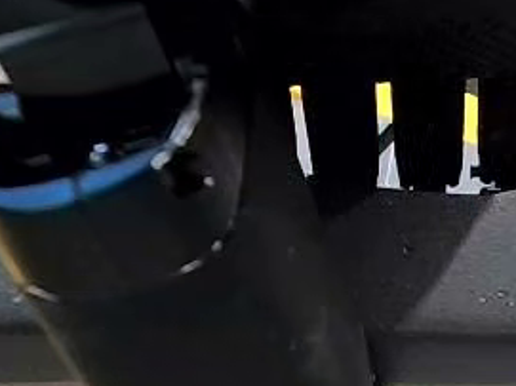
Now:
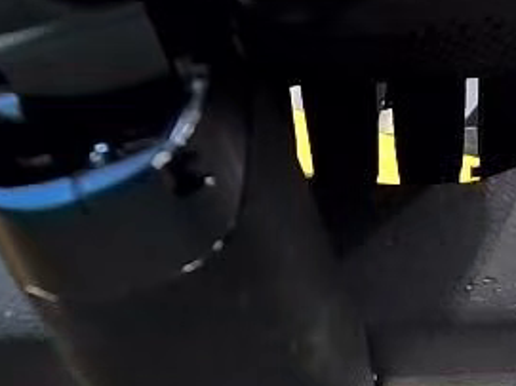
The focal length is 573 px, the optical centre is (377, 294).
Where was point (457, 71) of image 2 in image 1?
on the gripper
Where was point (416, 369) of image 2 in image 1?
on the gripper
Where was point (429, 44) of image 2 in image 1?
on the gripper
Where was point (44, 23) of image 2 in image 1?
on the gripper
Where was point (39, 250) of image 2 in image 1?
on the gripper
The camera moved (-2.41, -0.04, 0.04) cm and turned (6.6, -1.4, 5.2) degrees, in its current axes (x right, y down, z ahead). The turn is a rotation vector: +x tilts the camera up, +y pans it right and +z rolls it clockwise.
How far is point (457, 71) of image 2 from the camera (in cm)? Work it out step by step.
Same point in image 1: it moves with the camera, so can't triangulate
Estimated depth: about 7.0 cm
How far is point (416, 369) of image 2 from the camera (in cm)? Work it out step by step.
Same point in image 1: it moves with the camera, so can't triangulate
Estimated depth: about 8.1 cm
